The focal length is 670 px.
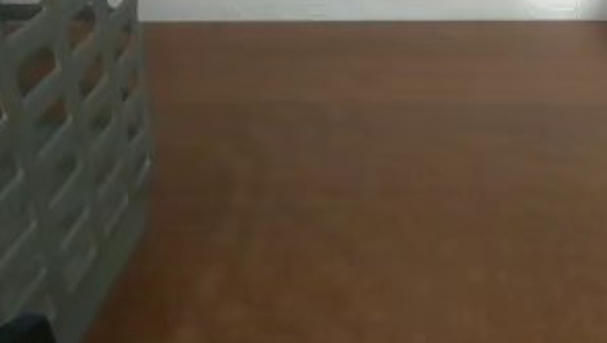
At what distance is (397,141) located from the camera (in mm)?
444

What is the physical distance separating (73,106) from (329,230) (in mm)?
158

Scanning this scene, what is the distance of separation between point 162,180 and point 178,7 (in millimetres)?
272

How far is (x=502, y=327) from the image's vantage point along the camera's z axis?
30.7cm

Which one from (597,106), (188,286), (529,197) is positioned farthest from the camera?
(597,106)

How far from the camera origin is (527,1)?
0.583m

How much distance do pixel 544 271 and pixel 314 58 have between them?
289mm

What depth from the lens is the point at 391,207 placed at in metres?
0.387

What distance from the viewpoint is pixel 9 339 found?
0.296 ft

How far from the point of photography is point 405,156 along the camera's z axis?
42.9cm

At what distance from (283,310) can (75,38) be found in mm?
155

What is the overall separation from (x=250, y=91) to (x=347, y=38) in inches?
4.67

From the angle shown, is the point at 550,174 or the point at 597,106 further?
the point at 597,106

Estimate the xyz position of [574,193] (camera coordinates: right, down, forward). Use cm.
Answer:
(16.0, 1.3, 38.0)

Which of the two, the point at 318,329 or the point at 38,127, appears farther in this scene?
the point at 318,329

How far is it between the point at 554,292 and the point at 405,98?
209 millimetres

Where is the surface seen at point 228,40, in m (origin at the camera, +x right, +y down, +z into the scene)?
(-0.065, -0.117, 0.601)

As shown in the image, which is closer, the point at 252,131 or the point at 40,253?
the point at 40,253

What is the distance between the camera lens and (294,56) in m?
0.563

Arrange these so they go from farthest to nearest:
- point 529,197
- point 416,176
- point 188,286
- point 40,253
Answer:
point 416,176
point 529,197
point 188,286
point 40,253

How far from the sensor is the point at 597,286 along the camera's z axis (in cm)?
32.0

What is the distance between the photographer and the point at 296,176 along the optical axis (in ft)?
1.384

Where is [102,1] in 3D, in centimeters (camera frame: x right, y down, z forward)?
(-8.2, -7.1, 28.4)
